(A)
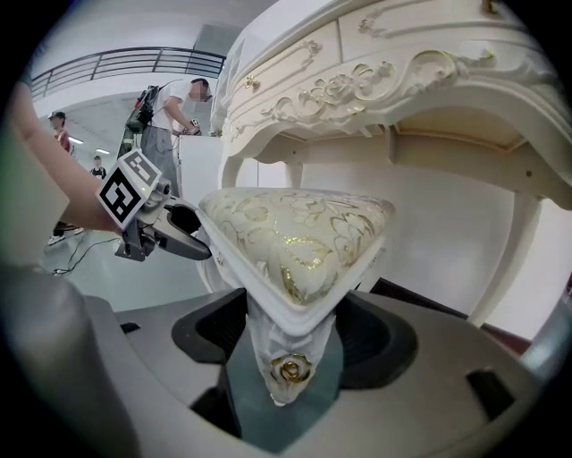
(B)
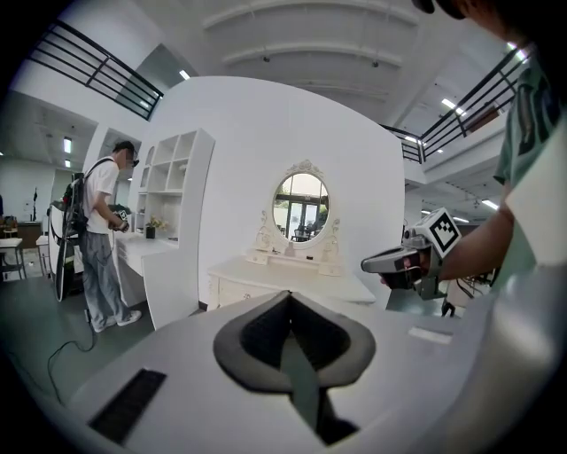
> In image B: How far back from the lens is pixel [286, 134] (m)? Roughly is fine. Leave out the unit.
1.06
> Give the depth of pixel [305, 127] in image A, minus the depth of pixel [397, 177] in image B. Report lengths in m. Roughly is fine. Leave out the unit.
-0.76
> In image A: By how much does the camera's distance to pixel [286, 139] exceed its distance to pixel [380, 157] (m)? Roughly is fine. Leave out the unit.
0.18
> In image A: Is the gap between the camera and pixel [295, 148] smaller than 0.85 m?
Yes
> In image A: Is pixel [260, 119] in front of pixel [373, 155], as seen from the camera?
Yes
